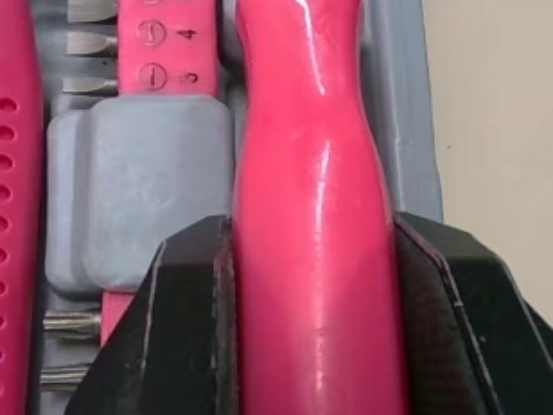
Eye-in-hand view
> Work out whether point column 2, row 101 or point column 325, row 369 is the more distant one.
point column 2, row 101
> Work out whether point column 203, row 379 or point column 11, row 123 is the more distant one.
point column 11, row 123
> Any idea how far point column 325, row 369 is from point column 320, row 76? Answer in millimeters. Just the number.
41
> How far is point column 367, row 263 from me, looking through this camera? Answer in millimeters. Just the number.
85
